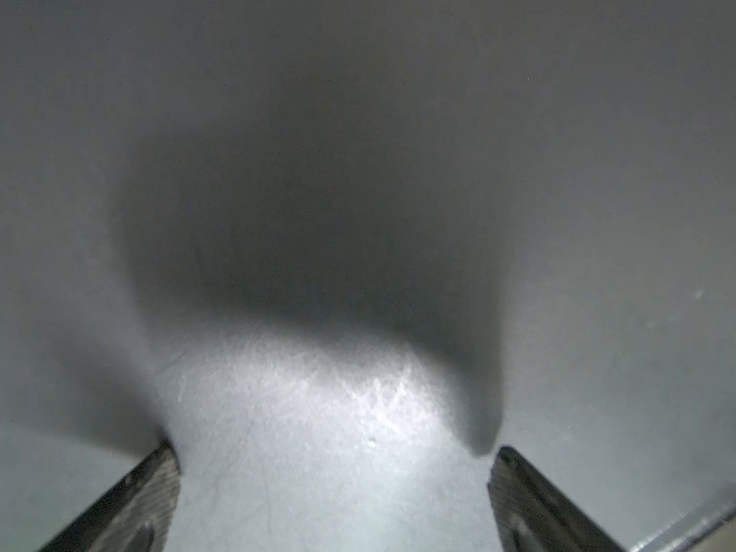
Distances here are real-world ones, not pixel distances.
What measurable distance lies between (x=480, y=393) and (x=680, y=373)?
0.052 meters

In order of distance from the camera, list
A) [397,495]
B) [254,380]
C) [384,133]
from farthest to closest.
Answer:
1. [397,495]
2. [254,380]
3. [384,133]

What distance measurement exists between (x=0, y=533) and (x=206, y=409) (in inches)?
2.93

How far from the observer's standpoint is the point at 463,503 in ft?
0.361

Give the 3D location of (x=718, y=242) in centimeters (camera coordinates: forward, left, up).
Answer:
(7.8, -7.2, 0.7)

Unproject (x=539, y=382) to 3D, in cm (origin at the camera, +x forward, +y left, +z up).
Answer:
(9.1, -4.2, -2.5)

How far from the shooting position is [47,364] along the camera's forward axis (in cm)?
6.7

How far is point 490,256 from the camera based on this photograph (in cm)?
7.0

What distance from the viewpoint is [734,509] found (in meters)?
0.126

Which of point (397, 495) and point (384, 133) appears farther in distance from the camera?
point (397, 495)

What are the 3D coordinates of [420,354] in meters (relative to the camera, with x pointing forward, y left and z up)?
(0.081, -0.011, -0.017)

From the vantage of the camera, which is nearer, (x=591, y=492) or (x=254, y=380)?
(x=254, y=380)

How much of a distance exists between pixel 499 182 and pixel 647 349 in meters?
0.061

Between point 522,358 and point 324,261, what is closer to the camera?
point 324,261

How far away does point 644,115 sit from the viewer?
0.062 metres

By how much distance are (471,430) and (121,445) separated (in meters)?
0.089

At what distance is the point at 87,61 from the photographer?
0.046m

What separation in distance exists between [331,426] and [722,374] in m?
0.102

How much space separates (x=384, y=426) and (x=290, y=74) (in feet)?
0.253

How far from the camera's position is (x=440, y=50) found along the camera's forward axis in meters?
0.053

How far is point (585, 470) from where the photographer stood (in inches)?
4.28

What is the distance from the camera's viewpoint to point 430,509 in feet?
0.358

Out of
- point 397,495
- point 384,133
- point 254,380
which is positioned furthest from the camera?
point 397,495
